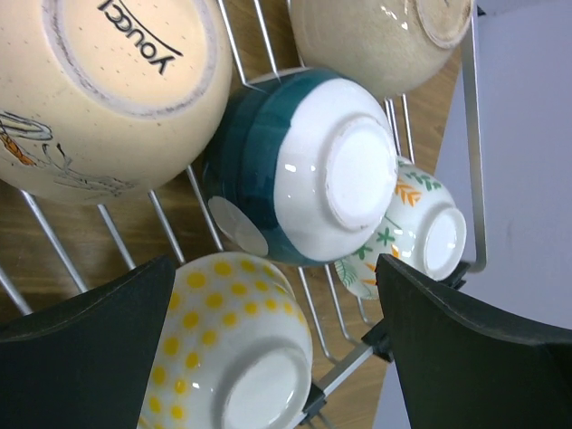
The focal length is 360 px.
Query: Please give distance of the teal-and-white bowl at [294, 168] from point [402, 10]. (Unit: meters) Answer in JSON.
Result: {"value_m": 0.106}
Query: What's the 3D distance the tan bowl at [386, 33] to point [542, 111] in meters? Answer in JSON.
Result: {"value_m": 0.287}
Query: For this image, determine the depth of the cream bowl at [104, 77]. (Unit: meters) Answer in JSON.
Result: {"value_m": 0.105}
Query: What's the 3D distance the leaf-patterned bowl at [411, 232] to the cream bowl at [104, 77] in meters? Answer in JSON.
Result: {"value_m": 0.205}
